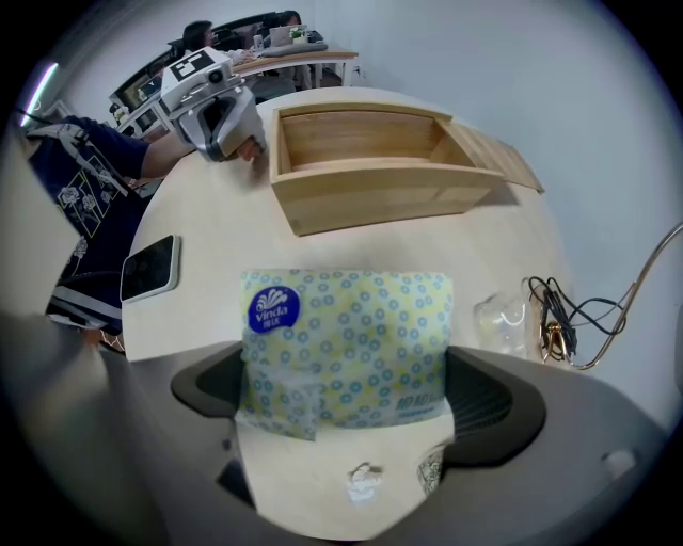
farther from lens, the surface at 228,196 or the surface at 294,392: The surface at 228,196.
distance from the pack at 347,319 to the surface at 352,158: 22.0 cm.
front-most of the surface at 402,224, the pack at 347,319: The pack at 347,319.
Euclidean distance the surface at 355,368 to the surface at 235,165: 30.2 cm.
